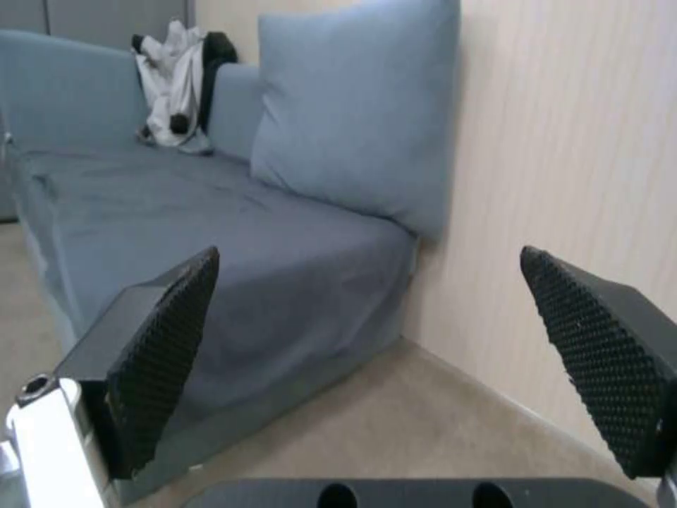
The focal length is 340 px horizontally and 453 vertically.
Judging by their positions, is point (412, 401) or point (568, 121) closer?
point (568, 121)

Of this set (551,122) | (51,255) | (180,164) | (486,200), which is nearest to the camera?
(51,255)

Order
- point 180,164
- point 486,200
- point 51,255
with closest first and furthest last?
point 51,255 < point 486,200 < point 180,164

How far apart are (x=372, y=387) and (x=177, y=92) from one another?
1.228 metres

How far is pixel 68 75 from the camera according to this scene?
55.25 inches

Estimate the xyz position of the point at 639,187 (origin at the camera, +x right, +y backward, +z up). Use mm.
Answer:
(599, -681, 98)

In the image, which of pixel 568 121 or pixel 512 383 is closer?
pixel 568 121

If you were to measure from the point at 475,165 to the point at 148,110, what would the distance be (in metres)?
1.446

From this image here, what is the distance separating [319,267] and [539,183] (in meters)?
0.540

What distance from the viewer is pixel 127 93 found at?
1.548m

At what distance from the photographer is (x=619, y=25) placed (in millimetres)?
670

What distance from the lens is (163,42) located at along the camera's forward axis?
175.9 centimetres

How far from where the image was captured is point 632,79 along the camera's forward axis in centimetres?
66.7

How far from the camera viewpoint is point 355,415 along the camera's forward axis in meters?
0.799

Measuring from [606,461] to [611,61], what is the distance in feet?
2.148

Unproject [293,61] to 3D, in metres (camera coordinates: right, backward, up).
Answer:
(-0.141, -1.075, 0.449)

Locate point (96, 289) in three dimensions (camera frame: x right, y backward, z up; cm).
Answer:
(-32.3, -45.6, -3.6)

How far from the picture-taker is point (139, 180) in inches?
36.85

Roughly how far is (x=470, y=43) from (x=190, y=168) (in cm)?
89.8

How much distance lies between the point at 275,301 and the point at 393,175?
0.450 metres

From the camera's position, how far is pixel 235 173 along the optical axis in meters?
1.203

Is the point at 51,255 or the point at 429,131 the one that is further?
the point at 429,131

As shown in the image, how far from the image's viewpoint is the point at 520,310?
870mm
